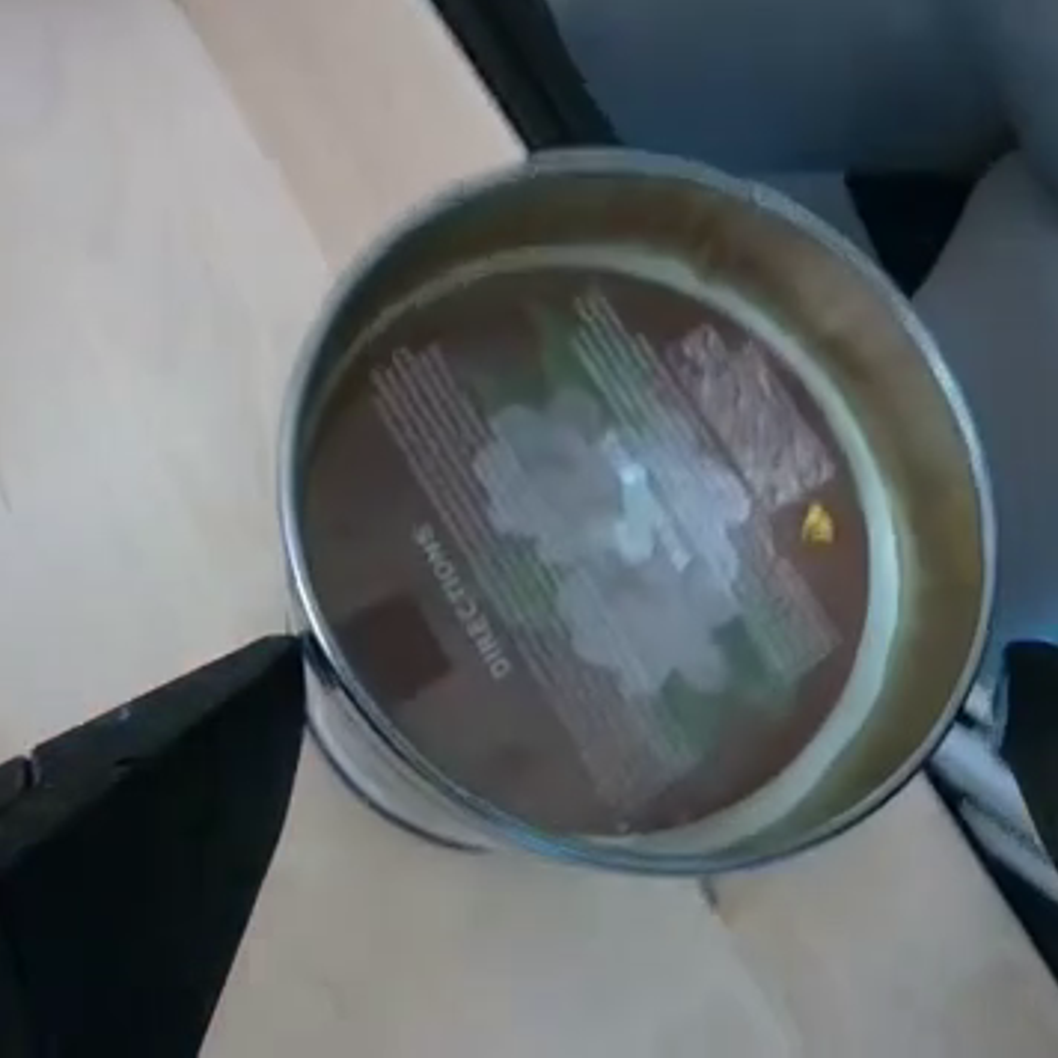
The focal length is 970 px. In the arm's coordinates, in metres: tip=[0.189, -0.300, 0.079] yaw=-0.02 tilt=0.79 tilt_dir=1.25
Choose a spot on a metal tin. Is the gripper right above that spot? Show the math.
Metal tin: at (640, 554)
Where the gripper would land: (654, 700)
Gap right in the image ≈ -0.003 m
Gap up in the image ≈ 0.015 m
Image right, in the arm's axes = (cos(yaw), sin(yaw)) = (cos(-0.02), sin(-0.02)) = (1.000, -0.020)
Image up, in the arm's axes = (-sin(yaw), cos(yaw)) = (0.020, 1.000)
Move = gap right × image right + gap up × image up = -0.003 × (1.000, -0.020) + 0.015 × (0.020, 1.000) = (-0.003, 0.015) m
New position = tip + move = (0.189, -0.300) + (-0.003, 0.015) = (0.186, -0.285) m
Distance to move = √((-0.003)² + 0.015²) = 0.015 m
Lined up (within 0.02 m)? 0.015 < 0.02, so yes
